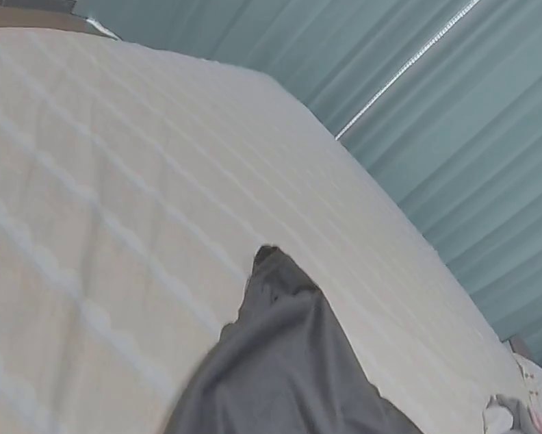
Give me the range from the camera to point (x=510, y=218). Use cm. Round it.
About 147 centimeters.
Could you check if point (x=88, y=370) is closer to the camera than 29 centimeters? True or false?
True.
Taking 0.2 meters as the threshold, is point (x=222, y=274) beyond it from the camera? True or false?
True.
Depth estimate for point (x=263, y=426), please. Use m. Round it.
About 0.22 meters.
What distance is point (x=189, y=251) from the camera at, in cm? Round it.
About 32 centimeters.
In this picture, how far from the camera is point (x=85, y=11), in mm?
About 1814 millimeters.
